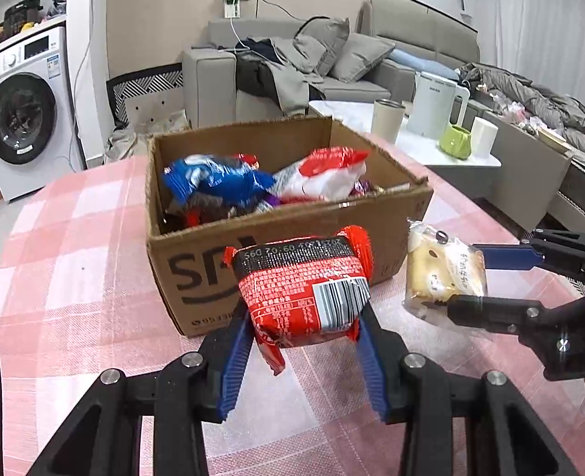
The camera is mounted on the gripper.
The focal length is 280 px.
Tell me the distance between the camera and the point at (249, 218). Around 18.2 cm.
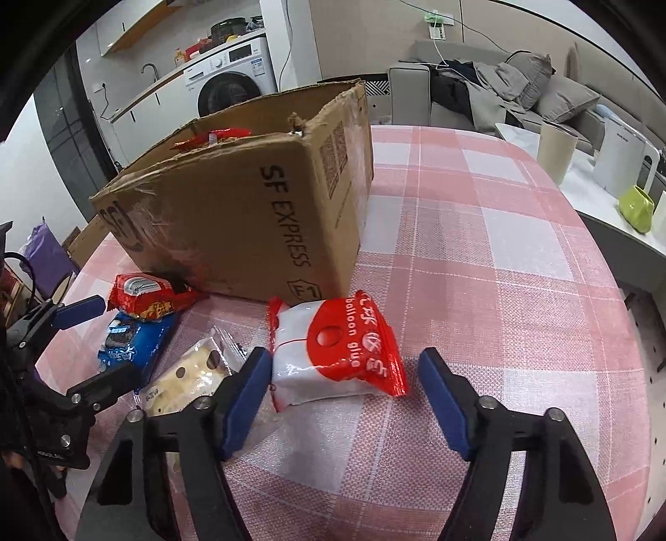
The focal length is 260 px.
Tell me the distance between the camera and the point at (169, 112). Around 127.3 cm.
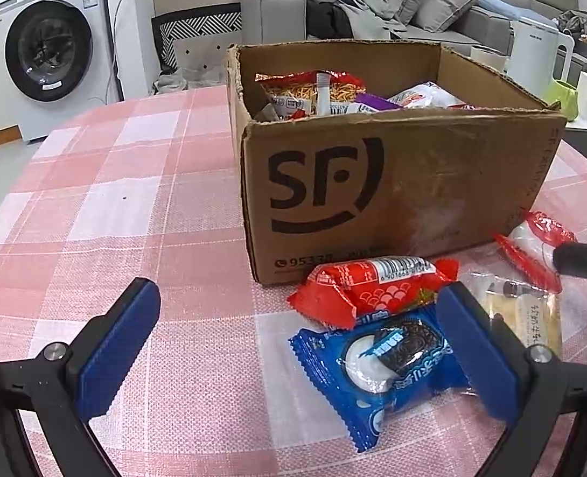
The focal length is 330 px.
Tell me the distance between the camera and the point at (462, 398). Around 16.4 cm.
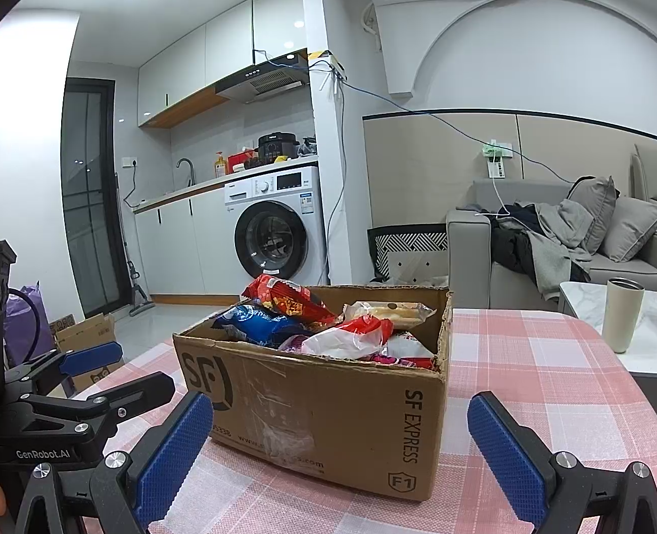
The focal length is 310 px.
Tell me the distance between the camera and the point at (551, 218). Around 127.9 cm.
